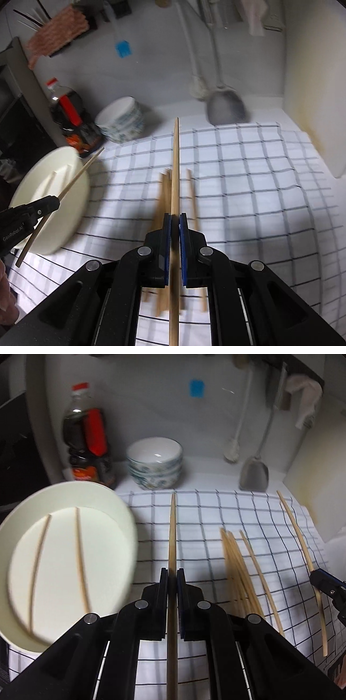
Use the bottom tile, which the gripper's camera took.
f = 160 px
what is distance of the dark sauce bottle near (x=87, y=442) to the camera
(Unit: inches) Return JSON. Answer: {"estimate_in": 10.3}
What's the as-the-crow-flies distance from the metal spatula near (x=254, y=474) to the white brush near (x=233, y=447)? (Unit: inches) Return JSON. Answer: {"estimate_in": 3.7}
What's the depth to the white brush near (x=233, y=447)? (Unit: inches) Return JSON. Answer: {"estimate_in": 15.1}
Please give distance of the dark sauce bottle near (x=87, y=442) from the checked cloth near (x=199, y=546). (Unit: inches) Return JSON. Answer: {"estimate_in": 11.8}
